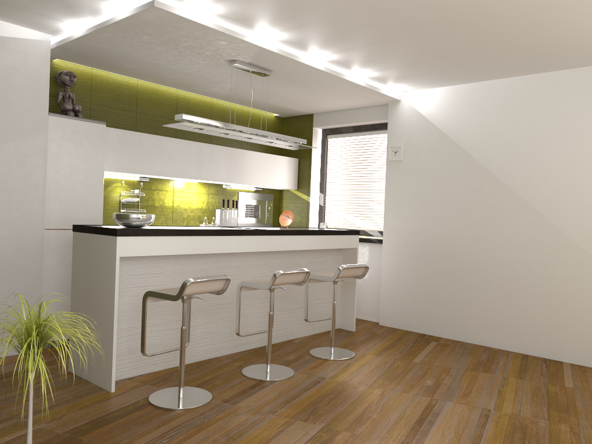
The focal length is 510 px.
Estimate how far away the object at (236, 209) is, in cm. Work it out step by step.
Endpoints: (237, 200), (236, 218)
Real size ≈ 23.6 cm
Apparent size = √((237 - 236)² + (218 - 200)²) = 18 px
Depth = focal length · real size / apparent size = 510 · 23.6 / 18 = 668.7 cm
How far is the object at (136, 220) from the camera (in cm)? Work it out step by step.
Endpoints: (113, 219), (154, 220)
Real size ≈ 31.8 cm
Apparent size = √((154 - 113)² + (220 - 219)²) = 41 px
Depth = focal length · real size / apparent size = 510 · 31.8 / 41 = 395.6 cm
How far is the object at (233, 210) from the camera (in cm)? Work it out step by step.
Endpoints: (233, 200), (233, 218)
Real size ≈ 22.7 cm
Apparent size = 218 - 200 = 18 px
Depth = focal length · real size / apparent size = 510 · 22.7 / 18 = 643.2 cm
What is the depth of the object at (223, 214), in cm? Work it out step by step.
Endpoints: (223, 198), (223, 226)
Real size ≈ 34.4 cm
Apparent size = 226 - 198 = 28 px
Depth = focal length · real size / apparent size = 510 · 34.4 / 28 = 626.6 cm
